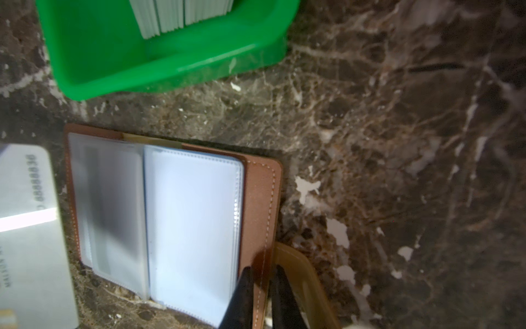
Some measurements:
what move, relative to the hand itself, reaches the green tray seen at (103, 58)
Answer in cm. -> 6.9cm left; 9.3cm up; 3.3cm forward
